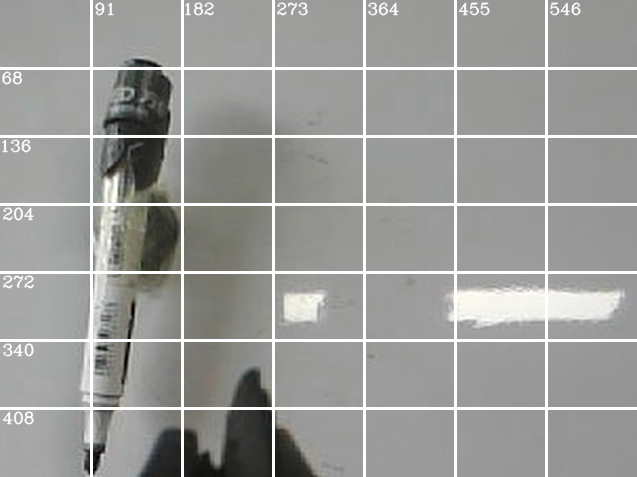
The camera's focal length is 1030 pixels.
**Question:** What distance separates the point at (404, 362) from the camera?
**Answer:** The distance from the camera to the point at (404, 362) is 36.7 cm.

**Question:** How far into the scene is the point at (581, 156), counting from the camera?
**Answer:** The range from the camera to the point at (581, 156) is 38.3 cm.

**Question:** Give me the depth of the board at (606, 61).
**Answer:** Measured from the camera, the board at (606, 61) is 38.9 cm away.

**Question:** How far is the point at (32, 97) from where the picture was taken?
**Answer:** The camera is separated from the point at (32, 97) by 36.6 cm.

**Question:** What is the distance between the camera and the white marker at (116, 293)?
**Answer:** In camera coordinates, the white marker at (116, 293) has a depth of 33.6 cm.

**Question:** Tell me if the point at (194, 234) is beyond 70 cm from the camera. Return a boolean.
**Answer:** false

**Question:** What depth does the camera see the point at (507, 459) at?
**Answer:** Along the camera's viewing axis, the point at (507, 459) is 36.6 cm out.

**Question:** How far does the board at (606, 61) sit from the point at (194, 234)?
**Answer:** From the point at (194, 234) to the board at (606, 61) it is 16.2 cm.

